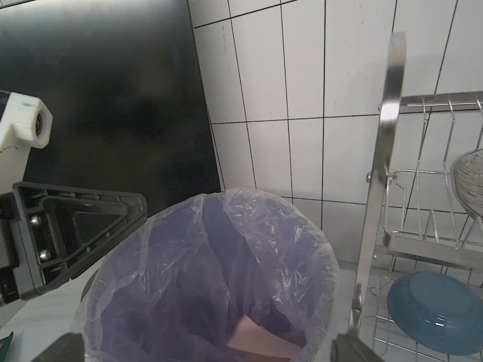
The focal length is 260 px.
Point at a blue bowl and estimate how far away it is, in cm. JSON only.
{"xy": [439, 312], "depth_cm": 34.7}
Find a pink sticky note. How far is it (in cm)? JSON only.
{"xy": [246, 331], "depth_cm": 40.5}
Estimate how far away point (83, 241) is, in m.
0.187
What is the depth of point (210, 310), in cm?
43.4
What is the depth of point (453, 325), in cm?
33.7
